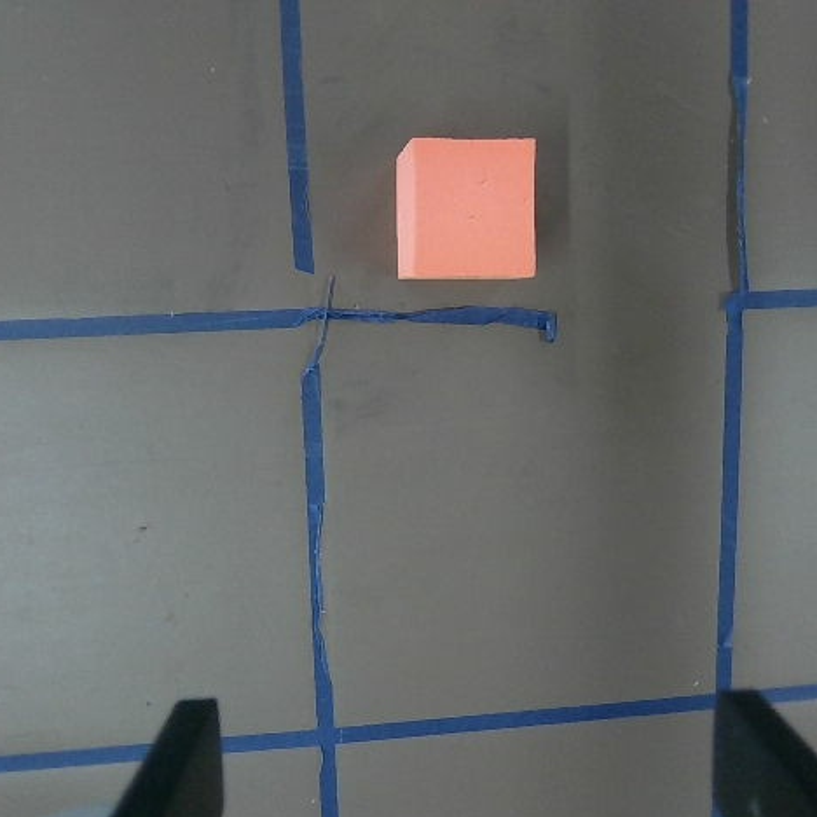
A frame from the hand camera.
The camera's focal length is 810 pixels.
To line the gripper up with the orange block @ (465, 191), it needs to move 1.5 cm right.
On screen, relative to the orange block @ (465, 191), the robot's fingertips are lower.
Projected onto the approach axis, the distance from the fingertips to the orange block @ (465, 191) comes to 22.7 cm.
